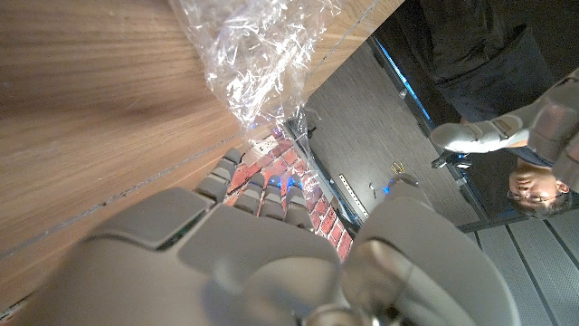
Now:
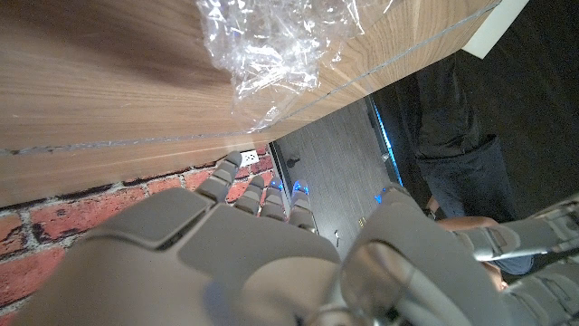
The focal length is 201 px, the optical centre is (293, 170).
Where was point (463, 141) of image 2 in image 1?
[485, 47]
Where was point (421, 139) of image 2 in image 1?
[435, 62]
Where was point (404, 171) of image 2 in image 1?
[427, 100]
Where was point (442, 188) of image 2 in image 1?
[471, 106]
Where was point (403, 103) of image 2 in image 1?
[409, 29]
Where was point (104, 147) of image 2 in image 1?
[156, 178]
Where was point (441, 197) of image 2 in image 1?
[472, 115]
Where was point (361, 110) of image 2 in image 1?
[365, 54]
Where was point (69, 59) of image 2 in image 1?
[124, 126]
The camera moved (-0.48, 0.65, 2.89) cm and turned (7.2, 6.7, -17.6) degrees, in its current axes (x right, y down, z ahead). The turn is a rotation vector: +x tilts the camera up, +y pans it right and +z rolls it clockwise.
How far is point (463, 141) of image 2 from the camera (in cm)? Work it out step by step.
In image 1: (485, 47)
Lens distortion: small, but non-square pixels can throw off triangulation
Depth by eye ≈ 97.1 cm
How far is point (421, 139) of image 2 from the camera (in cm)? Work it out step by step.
In image 1: (435, 62)
Lens distortion: small, but non-square pixels can throw off triangulation
Depth by eye ≈ 108.0 cm
